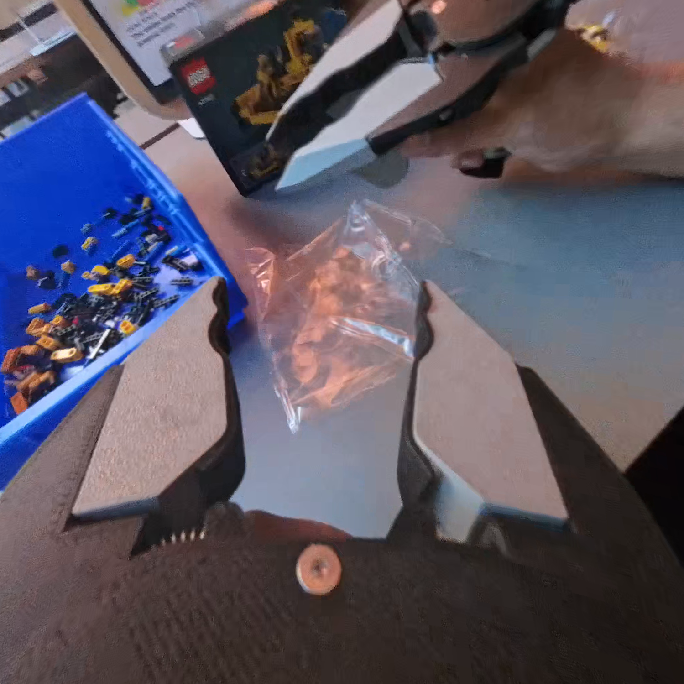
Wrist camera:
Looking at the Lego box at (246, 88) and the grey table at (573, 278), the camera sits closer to the grey table.
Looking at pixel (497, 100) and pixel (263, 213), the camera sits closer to pixel (497, 100).
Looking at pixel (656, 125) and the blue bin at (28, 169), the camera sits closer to pixel (656, 125).
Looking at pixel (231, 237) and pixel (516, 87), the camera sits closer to pixel (516, 87).
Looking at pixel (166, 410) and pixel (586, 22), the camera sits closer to pixel (166, 410).
